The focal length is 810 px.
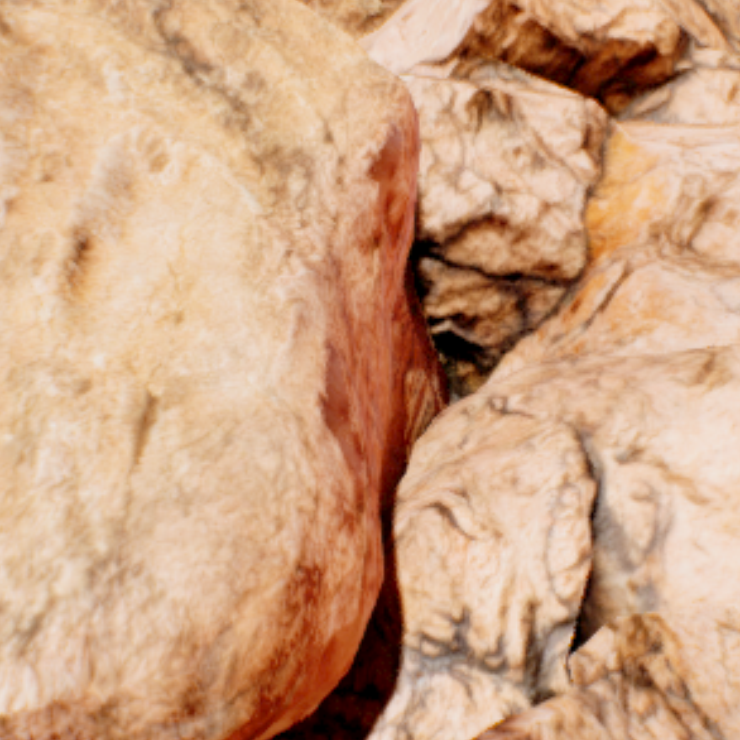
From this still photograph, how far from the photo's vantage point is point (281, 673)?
5250 mm

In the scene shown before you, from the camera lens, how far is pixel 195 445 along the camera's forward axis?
5.37 meters

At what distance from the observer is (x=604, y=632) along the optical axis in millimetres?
9491

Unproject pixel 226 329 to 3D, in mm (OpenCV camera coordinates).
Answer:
(-1052, -317, 6140)

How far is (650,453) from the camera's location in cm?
974

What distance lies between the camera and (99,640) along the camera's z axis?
4.54 m

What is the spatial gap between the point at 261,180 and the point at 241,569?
409 centimetres

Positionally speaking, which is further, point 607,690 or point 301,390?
point 607,690

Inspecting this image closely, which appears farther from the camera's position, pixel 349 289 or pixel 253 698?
pixel 349 289

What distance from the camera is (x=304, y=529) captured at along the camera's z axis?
17.7 feet

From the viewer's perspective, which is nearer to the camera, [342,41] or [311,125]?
[311,125]

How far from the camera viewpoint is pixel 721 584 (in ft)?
30.3

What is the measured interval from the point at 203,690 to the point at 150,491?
3.91 ft

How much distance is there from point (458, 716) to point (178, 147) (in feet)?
21.7

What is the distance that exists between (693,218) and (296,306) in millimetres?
8006

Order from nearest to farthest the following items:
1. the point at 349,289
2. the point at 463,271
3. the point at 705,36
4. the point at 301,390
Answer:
1. the point at 301,390
2. the point at 349,289
3. the point at 463,271
4. the point at 705,36

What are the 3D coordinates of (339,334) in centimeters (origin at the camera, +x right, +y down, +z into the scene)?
(-25, -33, 721)

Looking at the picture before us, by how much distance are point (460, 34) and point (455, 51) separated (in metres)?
0.33

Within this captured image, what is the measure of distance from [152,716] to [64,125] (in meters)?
4.84

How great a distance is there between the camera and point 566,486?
9.57 meters

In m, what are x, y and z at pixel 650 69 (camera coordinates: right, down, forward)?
(5.55, -5.95, 15.26)

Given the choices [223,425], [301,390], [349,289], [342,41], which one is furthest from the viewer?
[342,41]

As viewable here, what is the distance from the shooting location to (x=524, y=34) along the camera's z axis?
14617 millimetres
